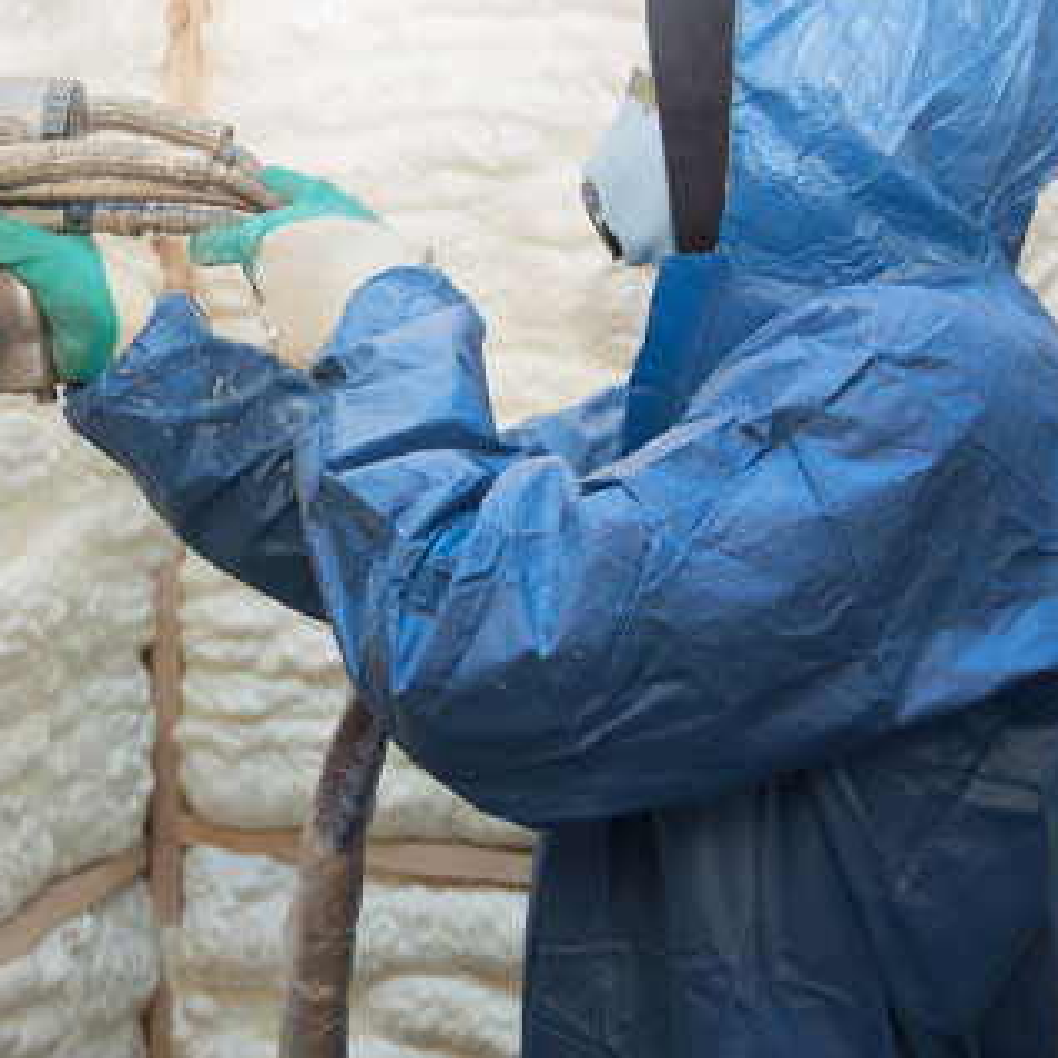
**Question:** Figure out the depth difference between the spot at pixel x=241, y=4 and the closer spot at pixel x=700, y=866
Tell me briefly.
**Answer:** 2.9 feet.

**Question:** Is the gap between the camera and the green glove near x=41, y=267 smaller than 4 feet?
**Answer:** no

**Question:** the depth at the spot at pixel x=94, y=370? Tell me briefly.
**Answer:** 5.6 feet from the camera.

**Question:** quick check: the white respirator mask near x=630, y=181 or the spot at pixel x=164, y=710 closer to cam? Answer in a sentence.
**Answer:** The white respirator mask near x=630, y=181 is nearer the lens.

